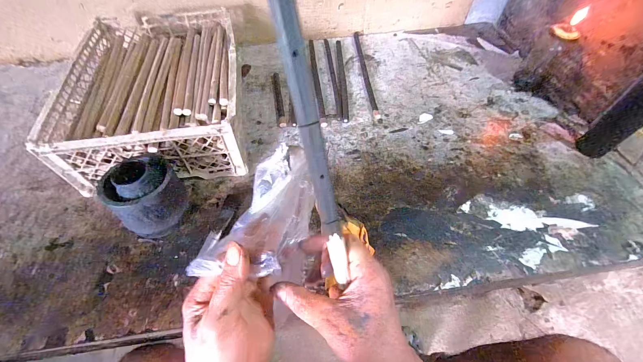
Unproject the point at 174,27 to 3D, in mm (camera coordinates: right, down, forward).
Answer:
(-366, -381, 684)

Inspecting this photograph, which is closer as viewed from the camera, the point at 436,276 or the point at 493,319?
the point at 436,276

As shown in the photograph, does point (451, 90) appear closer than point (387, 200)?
No

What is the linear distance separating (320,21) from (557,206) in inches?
28.75

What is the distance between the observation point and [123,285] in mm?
426

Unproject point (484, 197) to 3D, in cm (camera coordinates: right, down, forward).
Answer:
(30.6, 3.1, 51.9)

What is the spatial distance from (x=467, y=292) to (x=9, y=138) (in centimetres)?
126.0

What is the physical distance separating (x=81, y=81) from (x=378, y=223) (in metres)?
0.644

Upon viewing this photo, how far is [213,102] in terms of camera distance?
0.489m

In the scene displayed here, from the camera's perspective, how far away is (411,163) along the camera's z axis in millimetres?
571

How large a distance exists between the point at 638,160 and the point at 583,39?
43.9 centimetres

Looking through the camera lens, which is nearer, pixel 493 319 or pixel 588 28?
pixel 588 28

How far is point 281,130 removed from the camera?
624mm

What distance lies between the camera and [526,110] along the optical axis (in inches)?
25.26

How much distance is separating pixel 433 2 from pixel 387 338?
892 mm

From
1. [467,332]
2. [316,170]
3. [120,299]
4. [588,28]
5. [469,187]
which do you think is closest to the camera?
[316,170]

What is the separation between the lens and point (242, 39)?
0.795 metres

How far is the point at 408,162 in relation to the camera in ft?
1.877

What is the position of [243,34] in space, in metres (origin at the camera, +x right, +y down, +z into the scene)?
(-0.224, -0.420, 0.790)

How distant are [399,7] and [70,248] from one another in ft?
3.110

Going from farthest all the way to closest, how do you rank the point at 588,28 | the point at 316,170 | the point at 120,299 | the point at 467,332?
1. the point at 467,332
2. the point at 588,28
3. the point at 120,299
4. the point at 316,170

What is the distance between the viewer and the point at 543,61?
0.628 metres

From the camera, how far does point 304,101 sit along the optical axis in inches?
26.49
